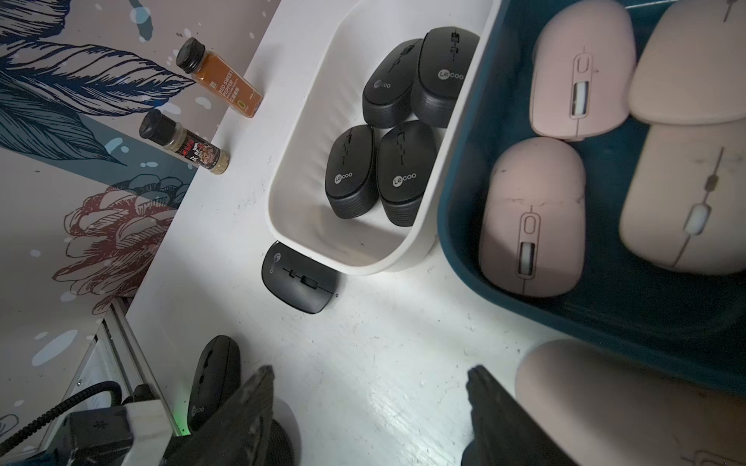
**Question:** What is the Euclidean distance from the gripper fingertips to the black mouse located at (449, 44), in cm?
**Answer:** 25 centimetres in a straight line.

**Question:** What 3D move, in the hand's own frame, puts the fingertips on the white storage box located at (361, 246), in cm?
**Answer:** It's 1 centimetre to the left, 4 centimetres down and 16 centimetres forward in the gripper's frame.

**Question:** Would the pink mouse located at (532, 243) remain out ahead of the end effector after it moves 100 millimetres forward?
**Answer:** no

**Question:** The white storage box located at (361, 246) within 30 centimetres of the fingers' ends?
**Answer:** yes

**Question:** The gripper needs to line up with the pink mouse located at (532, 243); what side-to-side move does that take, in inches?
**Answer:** Roughly 4 inches to the right.

